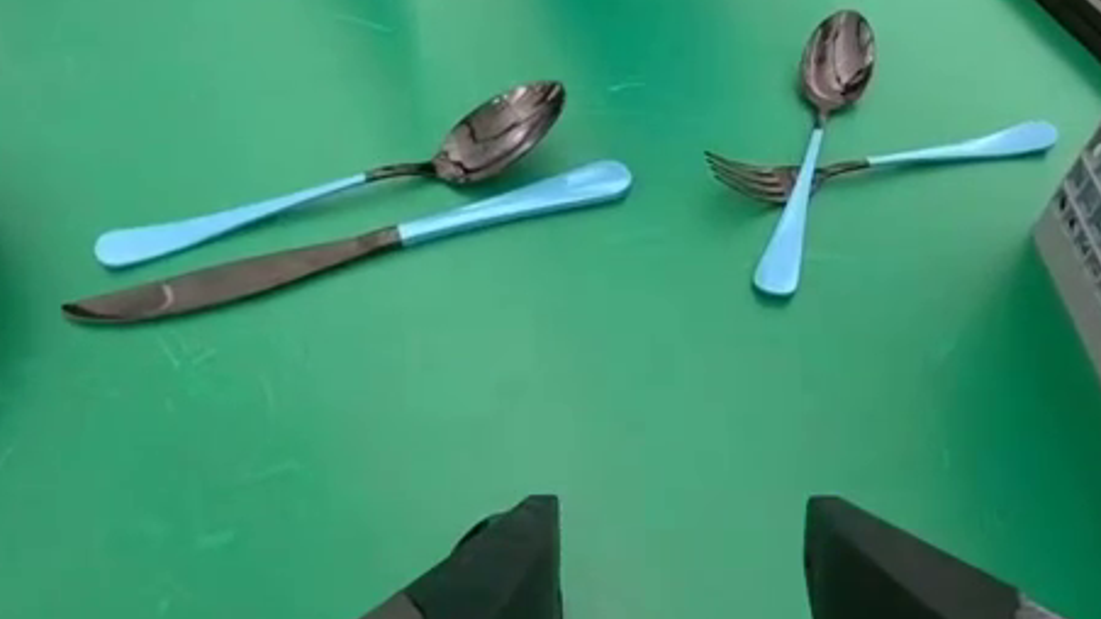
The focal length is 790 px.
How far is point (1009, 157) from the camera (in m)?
0.361
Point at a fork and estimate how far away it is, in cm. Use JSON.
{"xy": [766, 183], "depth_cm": 34.3}
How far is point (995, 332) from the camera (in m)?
0.308
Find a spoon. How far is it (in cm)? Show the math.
Location: (505, 125)
Edges: (121, 267), (562, 111)
Size in pixels = √((562 - 121)² + (267 - 111)²) = 468 px
True size ≈ 18.9 cm
Depth = focal length × true size / size in pixels = 790 × 18.9 / 468 = 31.9 cm
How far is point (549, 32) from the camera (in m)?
0.400
